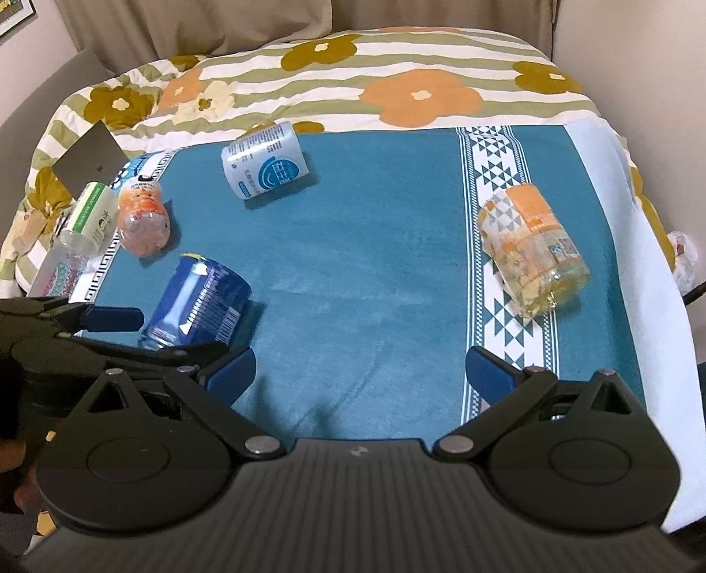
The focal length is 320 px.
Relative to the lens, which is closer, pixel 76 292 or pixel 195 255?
pixel 195 255

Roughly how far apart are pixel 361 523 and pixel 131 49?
6.186 ft

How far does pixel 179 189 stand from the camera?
1.173ft

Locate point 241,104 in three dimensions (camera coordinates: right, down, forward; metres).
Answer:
(-0.344, -0.492, 0.841)

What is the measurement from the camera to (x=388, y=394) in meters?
0.205

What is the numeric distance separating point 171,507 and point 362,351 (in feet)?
0.631

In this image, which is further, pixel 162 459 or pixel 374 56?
pixel 374 56

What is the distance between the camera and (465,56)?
0.786m

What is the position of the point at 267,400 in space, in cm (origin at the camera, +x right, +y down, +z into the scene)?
(-6.4, 9.2, 21.4)

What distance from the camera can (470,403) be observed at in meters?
0.193

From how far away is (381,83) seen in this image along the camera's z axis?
0.747 meters

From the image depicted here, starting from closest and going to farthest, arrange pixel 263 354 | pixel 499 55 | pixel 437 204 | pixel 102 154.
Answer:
1. pixel 263 354
2. pixel 437 204
3. pixel 102 154
4. pixel 499 55

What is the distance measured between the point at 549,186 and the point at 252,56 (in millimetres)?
1145

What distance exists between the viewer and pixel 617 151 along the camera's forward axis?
0.784 ft

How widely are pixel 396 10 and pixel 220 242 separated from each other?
1286mm

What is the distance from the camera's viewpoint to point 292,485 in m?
0.045

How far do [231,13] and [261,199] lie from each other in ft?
4.288

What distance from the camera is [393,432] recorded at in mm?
191

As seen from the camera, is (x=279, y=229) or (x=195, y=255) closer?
(x=195, y=255)

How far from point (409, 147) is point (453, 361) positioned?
8.82 inches

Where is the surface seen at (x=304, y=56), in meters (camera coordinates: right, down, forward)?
(-0.172, -0.696, 0.894)

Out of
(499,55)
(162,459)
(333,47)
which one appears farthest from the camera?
(333,47)

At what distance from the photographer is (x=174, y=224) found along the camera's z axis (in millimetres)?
325
